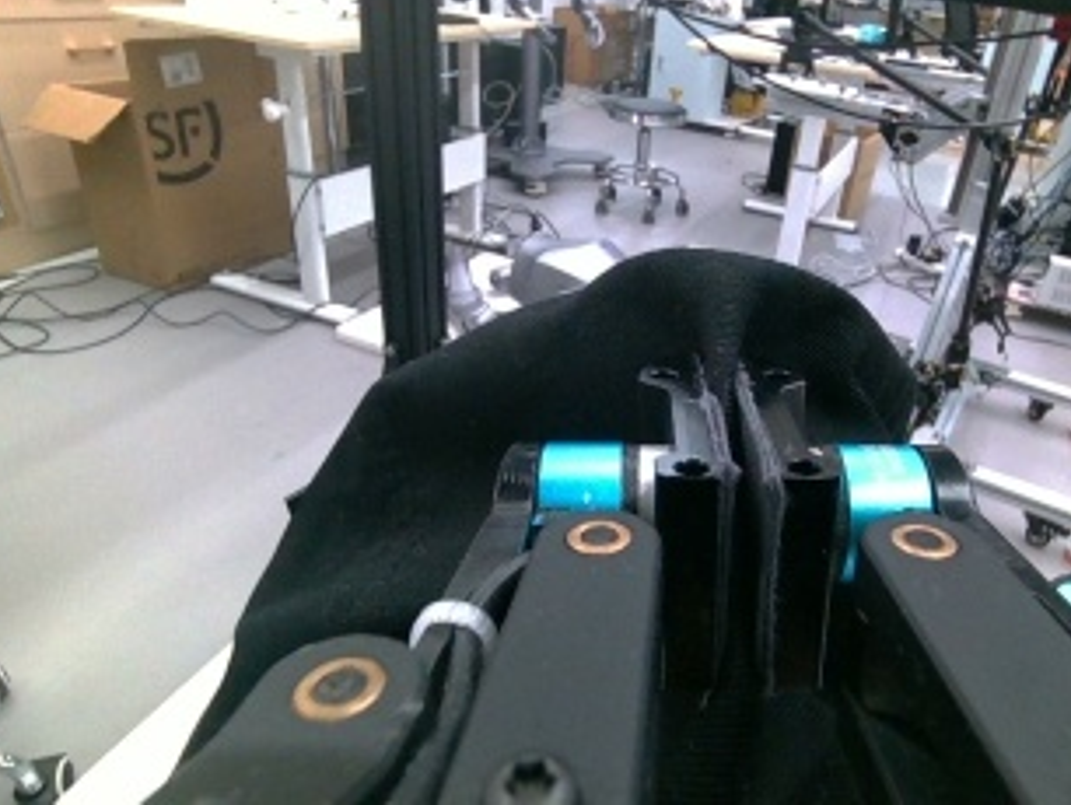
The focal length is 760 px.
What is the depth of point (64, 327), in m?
1.914
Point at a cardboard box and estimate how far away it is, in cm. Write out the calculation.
Position in the image: (180, 148)
Edge pixels: (142, 44), (180, 286)
Span in the image = sqrt((180 - 142)^2 + (286 - 44)^2) = 245 px
True span ≈ 63.1 cm
Depth = focal length * true span / span in the image = 760 * 63.1 / 245 = 195.7 cm
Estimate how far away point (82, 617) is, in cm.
116.3
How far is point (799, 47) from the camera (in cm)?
145.5
